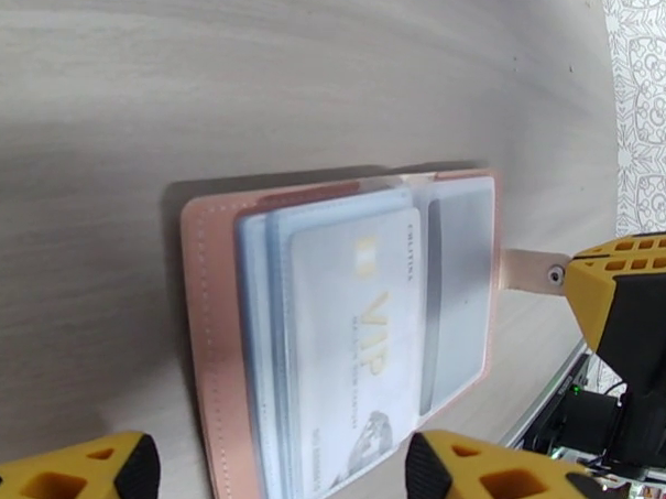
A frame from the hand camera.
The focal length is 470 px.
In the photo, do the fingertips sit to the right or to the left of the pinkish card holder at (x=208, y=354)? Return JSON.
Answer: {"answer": "right"}
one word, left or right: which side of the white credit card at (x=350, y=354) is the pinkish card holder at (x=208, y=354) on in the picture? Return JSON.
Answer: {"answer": "left"}
